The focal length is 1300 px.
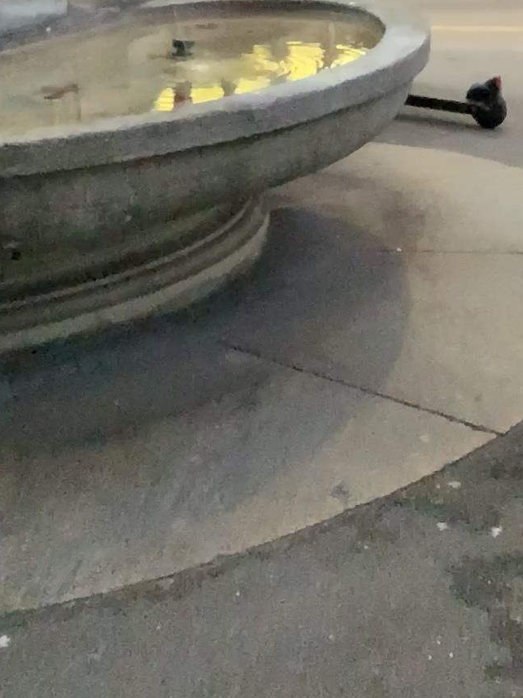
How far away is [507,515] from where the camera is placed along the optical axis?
292 cm

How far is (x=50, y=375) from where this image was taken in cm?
374

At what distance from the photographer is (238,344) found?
390cm

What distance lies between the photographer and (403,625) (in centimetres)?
253

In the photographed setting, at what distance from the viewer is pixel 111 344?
3934 mm

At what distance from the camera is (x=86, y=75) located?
4.36 m

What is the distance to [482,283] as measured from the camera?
4.28m

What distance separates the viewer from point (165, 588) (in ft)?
8.85

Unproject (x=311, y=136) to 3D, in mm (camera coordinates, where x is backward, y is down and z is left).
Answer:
(-3817, -628, -150)

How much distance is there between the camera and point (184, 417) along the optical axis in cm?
345
